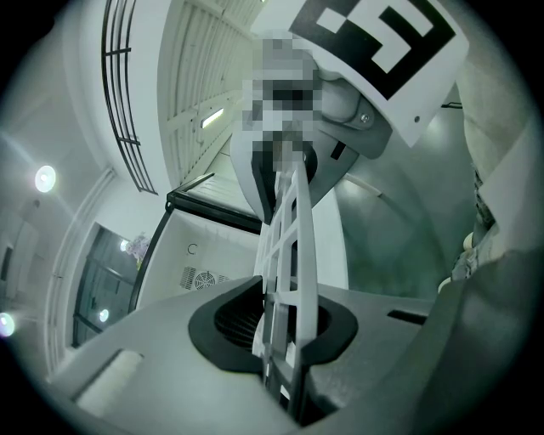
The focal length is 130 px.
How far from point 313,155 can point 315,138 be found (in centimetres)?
1.4

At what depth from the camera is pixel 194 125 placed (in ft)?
7.56

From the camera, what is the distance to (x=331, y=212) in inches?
14.97

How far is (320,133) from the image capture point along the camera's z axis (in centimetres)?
7.6

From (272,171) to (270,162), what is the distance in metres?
0.01

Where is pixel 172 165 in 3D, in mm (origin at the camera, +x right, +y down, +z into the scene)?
(-1899, -987, 2038)

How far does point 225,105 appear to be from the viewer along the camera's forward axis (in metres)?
3.26

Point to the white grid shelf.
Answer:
(293, 242)

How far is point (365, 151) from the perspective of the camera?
0.07 meters

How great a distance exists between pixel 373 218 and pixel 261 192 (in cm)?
110.3

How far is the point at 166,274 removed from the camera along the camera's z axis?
359mm

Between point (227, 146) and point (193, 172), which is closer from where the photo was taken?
point (193, 172)

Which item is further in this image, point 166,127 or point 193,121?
point 193,121

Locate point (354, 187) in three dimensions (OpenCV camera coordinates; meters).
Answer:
(0.822, -0.284, 1.124)

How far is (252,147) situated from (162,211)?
3750 millimetres

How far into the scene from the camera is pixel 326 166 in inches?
3.54

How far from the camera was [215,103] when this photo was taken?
2.62m

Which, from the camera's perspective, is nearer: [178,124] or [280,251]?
[280,251]
